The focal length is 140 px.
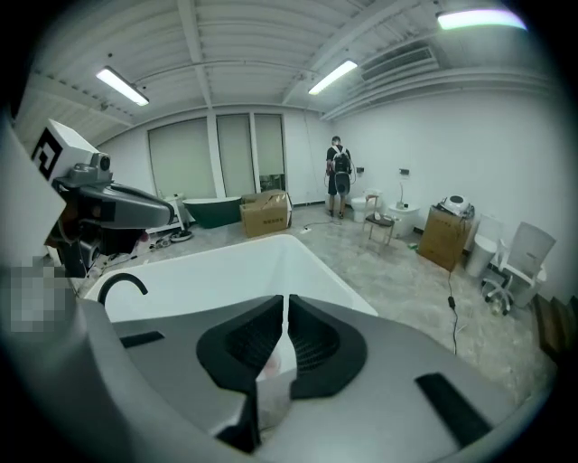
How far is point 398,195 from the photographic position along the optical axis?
89.04 inches

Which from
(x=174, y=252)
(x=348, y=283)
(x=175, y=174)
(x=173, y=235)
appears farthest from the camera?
(x=175, y=174)

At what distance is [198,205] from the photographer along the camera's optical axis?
2.438 metres

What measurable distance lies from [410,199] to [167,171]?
535.4cm

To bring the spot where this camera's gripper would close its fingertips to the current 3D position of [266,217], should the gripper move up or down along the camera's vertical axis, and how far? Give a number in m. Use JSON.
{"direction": "up", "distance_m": 0.223}

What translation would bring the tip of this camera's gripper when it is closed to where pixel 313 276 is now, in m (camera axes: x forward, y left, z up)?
(0.526, -0.125, -0.182)

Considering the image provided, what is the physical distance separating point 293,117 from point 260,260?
3.825m

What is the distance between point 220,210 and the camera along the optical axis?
2707 mm

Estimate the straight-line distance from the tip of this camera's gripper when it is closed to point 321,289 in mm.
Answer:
533

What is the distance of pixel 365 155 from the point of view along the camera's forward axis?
2.762m

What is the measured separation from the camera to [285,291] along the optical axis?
0.867m

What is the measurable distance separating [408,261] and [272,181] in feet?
11.333

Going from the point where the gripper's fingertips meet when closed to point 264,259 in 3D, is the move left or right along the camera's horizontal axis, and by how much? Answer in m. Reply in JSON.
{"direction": "left", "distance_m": 0.165}

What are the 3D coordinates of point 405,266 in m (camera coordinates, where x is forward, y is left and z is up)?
(1.307, -1.394, -0.462)

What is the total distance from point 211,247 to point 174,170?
2.383 meters

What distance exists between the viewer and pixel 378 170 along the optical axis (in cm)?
255.0

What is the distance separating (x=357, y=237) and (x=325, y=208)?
169.5cm

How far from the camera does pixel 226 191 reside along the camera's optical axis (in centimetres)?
329.8

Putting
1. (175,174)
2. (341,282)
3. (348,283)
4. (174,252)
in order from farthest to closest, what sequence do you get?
(175,174), (174,252), (348,283), (341,282)

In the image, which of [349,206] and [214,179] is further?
[349,206]

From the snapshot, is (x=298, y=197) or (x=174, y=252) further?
(x=298, y=197)

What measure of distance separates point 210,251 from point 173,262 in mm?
263

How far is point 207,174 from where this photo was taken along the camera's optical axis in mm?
2948

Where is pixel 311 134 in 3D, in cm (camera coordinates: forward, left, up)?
(335.2, -60.8, 260.5)

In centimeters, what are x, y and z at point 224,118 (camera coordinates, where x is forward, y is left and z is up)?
(262.8, 158.6, 265.9)

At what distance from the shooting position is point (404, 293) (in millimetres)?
990

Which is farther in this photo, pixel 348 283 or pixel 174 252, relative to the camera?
pixel 174 252
